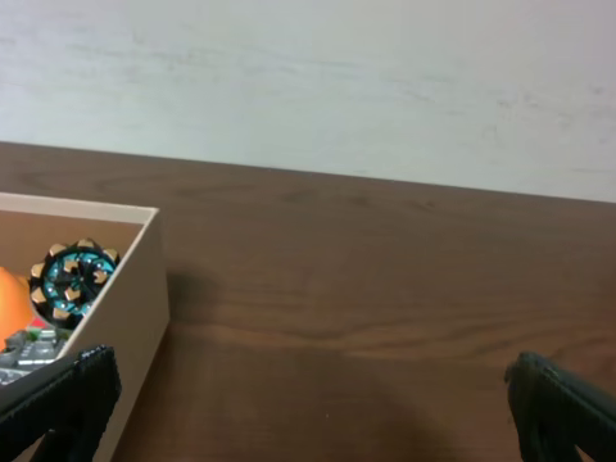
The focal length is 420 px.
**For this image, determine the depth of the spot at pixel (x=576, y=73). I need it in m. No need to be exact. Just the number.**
0.53

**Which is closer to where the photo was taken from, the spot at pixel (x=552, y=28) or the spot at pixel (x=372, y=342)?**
spot at pixel (x=372, y=342)

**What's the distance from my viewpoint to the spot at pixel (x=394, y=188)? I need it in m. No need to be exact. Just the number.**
0.59

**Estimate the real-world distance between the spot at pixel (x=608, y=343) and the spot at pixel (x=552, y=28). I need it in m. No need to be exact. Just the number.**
0.38

